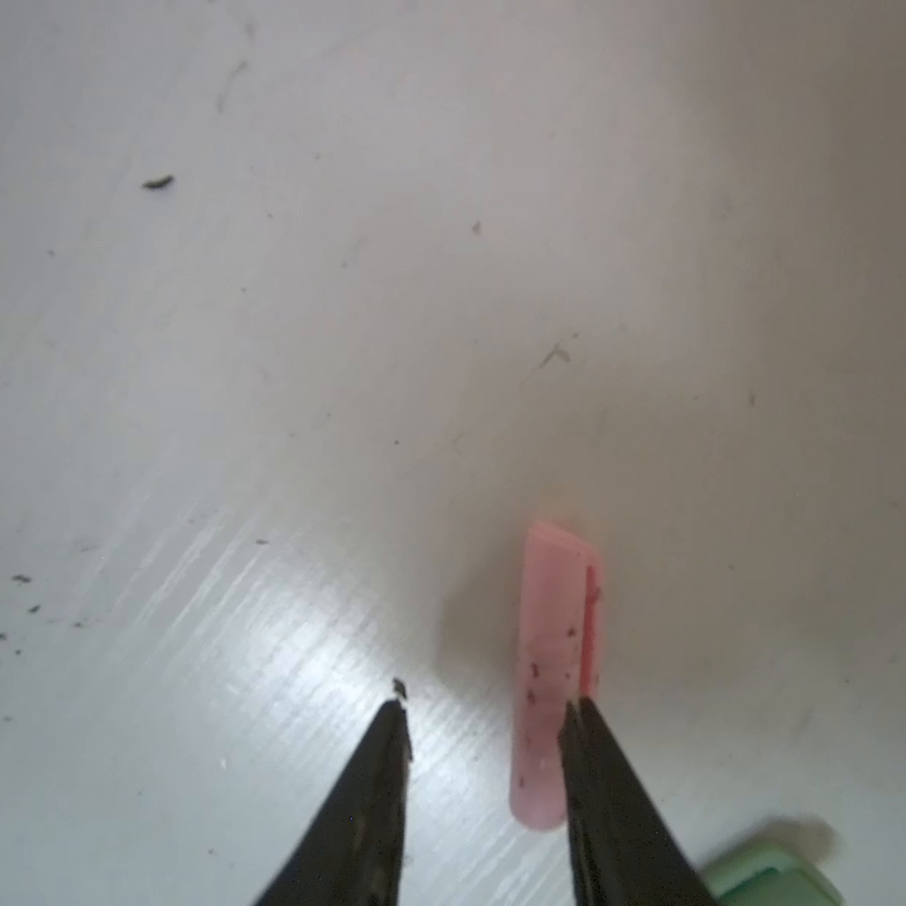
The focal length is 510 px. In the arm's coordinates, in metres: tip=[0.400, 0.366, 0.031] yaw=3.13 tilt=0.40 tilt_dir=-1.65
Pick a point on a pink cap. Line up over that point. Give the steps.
Pink cap: at (555, 608)
Going straight down, the gripper lands at: (477, 676)
Offset right in the picture: about 0.017 m
Offset up in the picture: about 0.016 m
Picture right, in the arm's axes = (cos(yaw), sin(yaw)) = (cos(3.13), sin(3.13)) = (-1.000, 0.012)
Picture up, in the arm's axes = (-sin(yaw), cos(yaw)) = (-0.012, -1.000)
Move = offset right * picture right + offset up * picture up = 0.017 * (-1.000, 0.012) + 0.016 * (-0.012, -1.000) = (-0.017, -0.016) m
Goal = tip + move = (0.400, 0.366) + (-0.017, -0.016) = (0.383, 0.350) m
Distance to move = sqrt((-0.017)^2 + (-0.016)^2) = 0.023 m
Lined up already (within 0.02 m)? 0.023 >= 0.02, so no
